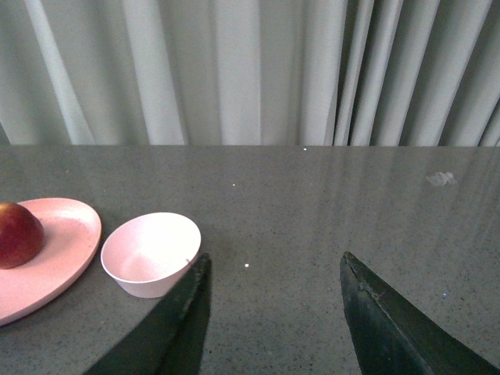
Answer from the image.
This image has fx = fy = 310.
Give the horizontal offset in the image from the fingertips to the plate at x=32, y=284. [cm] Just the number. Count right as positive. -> -27.8
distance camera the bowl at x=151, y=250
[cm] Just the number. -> 43.0
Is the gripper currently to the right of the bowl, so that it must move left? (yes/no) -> yes
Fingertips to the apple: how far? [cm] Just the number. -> 42.0
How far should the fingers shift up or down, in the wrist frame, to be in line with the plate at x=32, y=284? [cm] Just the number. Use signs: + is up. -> -22.1
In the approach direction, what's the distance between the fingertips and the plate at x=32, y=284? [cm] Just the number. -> 19.5
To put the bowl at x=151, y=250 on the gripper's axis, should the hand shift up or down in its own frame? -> down
